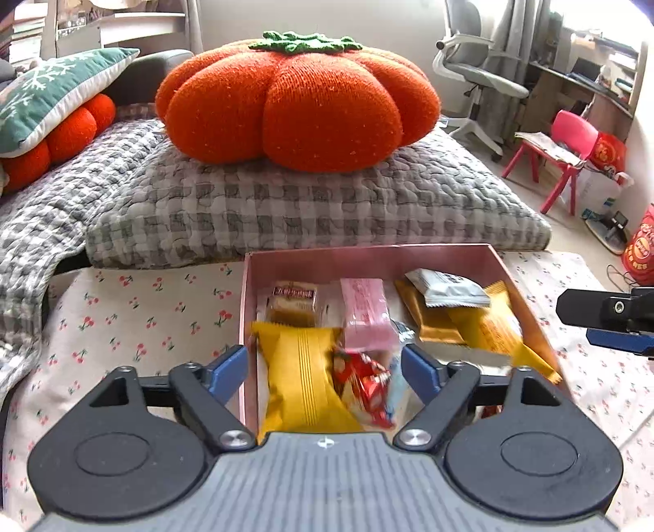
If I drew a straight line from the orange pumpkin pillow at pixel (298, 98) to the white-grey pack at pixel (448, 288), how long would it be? Approximately 20.8 cm
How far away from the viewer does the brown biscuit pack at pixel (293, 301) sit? Approximately 25.3 cm
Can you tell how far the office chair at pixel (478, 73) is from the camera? Approximately 116.5 cm
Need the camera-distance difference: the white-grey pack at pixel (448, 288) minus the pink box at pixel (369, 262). Approximately -4.3 cm
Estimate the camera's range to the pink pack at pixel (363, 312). Approximately 22.3 cm
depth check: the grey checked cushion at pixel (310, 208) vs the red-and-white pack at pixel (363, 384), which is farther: The grey checked cushion
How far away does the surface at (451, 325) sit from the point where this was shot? Approximately 23.0 cm
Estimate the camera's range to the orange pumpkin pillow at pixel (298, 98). Approximately 23.2 cm
